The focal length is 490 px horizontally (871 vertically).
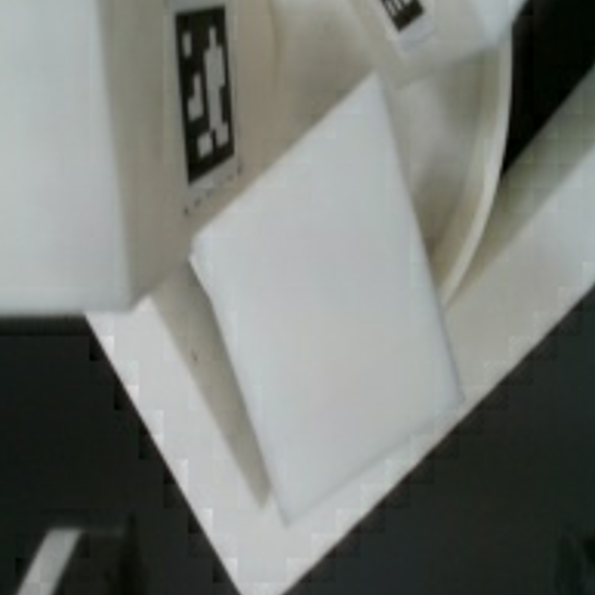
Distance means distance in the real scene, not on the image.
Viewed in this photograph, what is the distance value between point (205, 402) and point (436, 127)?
0.090 metres

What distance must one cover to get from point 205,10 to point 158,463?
0.128m

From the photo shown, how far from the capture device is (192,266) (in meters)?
0.183

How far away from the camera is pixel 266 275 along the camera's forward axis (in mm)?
81

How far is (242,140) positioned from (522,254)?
81 millimetres

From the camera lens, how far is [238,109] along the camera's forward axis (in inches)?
4.84

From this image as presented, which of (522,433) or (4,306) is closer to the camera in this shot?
(4,306)

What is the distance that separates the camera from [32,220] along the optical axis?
87 mm

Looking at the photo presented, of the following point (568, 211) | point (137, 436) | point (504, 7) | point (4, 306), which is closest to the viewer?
point (504, 7)

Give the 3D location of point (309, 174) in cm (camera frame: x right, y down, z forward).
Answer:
(0.2, -1.1, 7.7)

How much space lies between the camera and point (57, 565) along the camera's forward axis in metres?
0.074

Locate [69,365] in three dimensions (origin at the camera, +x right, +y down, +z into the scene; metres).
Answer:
(-0.091, 0.015, 0.200)

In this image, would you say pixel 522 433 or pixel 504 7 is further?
pixel 522 433

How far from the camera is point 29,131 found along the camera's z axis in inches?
3.30

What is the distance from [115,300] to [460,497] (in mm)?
147

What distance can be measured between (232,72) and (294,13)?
0.042 meters

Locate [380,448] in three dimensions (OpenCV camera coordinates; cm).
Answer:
(1.5, 1.5, 8.4)

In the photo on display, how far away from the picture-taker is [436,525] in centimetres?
19.4

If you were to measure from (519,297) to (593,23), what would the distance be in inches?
2.23

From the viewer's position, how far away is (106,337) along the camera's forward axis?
0.160m

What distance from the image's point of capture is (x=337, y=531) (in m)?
0.165

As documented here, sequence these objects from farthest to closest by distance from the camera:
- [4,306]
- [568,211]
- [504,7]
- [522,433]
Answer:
[522,433]
[568,211]
[4,306]
[504,7]

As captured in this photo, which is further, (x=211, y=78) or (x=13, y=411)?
(x=13, y=411)
